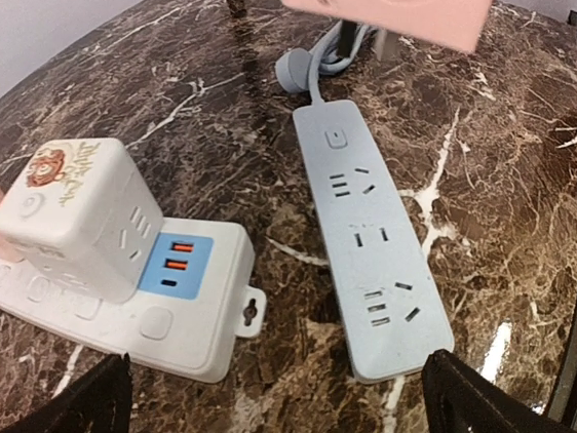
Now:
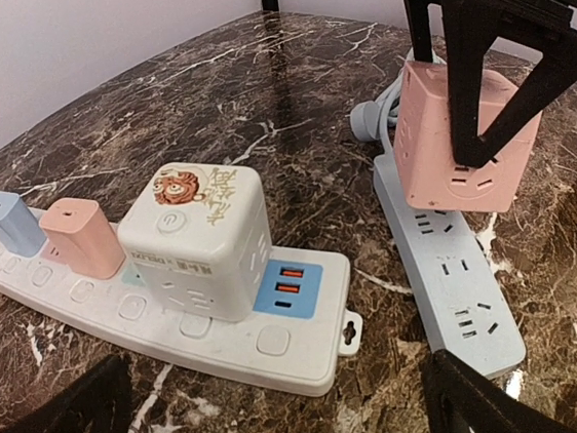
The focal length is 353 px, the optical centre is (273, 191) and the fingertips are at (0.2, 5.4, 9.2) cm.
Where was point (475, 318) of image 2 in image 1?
[390, 302]
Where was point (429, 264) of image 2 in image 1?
[339, 234]
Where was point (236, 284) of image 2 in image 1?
[99, 266]
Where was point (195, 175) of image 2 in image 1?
[64, 153]
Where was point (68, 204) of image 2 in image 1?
out of view
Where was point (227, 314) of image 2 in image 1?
[107, 295]
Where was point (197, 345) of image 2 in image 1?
[88, 327]
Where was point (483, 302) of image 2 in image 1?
[402, 281]
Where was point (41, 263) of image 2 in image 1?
out of view
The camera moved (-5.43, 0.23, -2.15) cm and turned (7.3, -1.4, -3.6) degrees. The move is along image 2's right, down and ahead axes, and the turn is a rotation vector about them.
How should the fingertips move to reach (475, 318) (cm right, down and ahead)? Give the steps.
Match in image 1: (390, 302)
Lens distortion: too large to triangulate
Depth by eye ~ 15.3 cm
Right of the camera ~ 10.4 cm
Down from the camera ~ 6.6 cm
From the fingertips = (right, down, depth) - fingertips = (10.4, 6.6, 15.3) - (0.2, 5.4, 9.2) = (10.2, 1.2, 6.1) cm
Is that point where the fingertips would close? no
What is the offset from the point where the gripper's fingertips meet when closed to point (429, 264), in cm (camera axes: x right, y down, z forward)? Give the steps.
Match in image 1: (339, 234)
Lens distortion: too large to triangulate
Depth by eye ~ 18.3 cm
Right of the camera ~ 8.8 cm
Down from the camera ~ 4.1 cm
From the fingertips = (right, down, depth) - fingertips = (8.8, 4.1, 18.3) - (0.2, 5.4, 9.2) = (8.6, -1.3, 9.1) cm
Is that point where the fingertips would close? no
